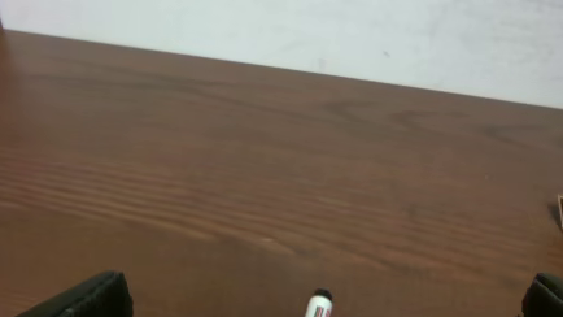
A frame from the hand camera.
What distance separates the spot at (485, 164) from the camera? Measure in m. Digits only. Answer: 0.443
What distance separates the spot at (558, 230) from the camera? Measure in m. Digits only. Answer: 0.360
What distance separates the spot at (354, 235) from the camera? Measure in m. Digits only. Answer: 0.347
